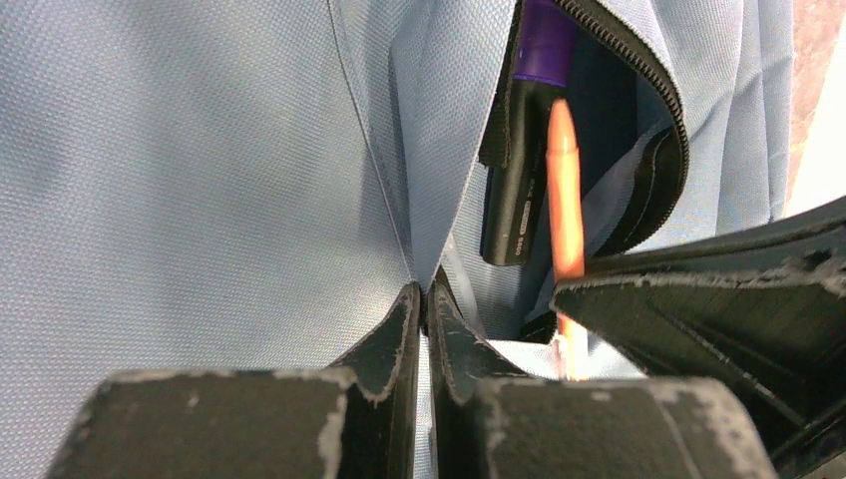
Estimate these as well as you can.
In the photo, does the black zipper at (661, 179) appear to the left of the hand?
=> no
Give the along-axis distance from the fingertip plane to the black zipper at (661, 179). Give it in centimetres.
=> approx. 3.6 cm
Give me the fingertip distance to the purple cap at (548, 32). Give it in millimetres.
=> approx. 97 mm
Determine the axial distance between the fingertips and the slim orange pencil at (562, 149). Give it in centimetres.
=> approx. 3.9 cm
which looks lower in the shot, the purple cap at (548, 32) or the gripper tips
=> the gripper tips
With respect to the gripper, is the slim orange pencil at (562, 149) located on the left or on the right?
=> right
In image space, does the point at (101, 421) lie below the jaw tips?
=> yes
